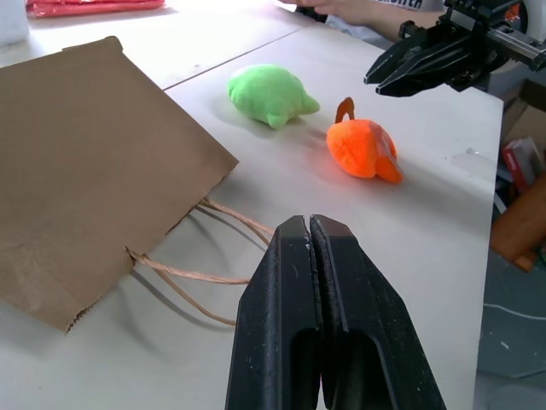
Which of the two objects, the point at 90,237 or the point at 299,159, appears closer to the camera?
the point at 90,237

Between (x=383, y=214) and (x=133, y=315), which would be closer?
(x=133, y=315)

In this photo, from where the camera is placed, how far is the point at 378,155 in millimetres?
341

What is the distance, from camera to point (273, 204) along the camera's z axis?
11.81 inches

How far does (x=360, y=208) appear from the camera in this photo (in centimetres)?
32.4

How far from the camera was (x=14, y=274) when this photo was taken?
17.8cm

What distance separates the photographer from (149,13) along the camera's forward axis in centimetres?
53.2

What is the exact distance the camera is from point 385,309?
6.3 centimetres

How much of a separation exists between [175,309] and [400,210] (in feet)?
0.766

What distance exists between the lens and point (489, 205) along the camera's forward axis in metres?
0.377

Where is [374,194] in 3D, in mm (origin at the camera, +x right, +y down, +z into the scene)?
(104, -11, 343)

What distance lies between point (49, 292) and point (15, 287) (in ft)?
0.051

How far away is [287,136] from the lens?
0.382 metres

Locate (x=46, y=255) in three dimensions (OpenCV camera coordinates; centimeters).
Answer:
(-13.0, 2.9, 19.1)

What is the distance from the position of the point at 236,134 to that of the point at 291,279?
1.034 ft

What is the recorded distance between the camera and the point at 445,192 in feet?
1.226

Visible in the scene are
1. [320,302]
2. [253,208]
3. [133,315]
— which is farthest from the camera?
[253,208]

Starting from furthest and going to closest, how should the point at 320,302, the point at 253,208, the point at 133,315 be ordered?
1. the point at 253,208
2. the point at 133,315
3. the point at 320,302

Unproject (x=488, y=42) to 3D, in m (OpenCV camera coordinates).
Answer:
(0.140, -0.105, 0.214)

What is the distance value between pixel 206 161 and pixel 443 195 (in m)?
0.260

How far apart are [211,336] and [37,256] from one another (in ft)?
0.362

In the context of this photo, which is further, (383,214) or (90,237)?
(383,214)

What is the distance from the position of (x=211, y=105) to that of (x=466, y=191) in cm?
31.2
